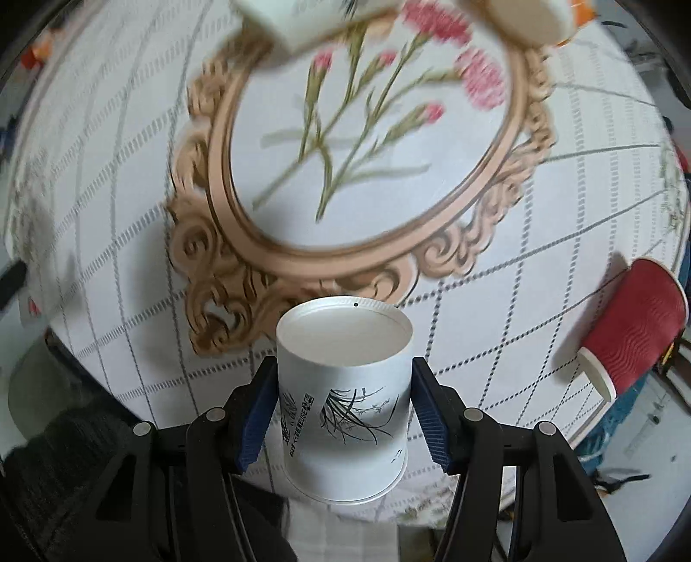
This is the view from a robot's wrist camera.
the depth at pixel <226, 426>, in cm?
7.0
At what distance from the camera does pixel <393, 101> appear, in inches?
5.2
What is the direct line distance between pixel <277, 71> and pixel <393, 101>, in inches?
3.1
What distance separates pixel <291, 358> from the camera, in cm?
8.7
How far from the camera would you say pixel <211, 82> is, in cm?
12.4
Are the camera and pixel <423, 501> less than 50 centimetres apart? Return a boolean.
True
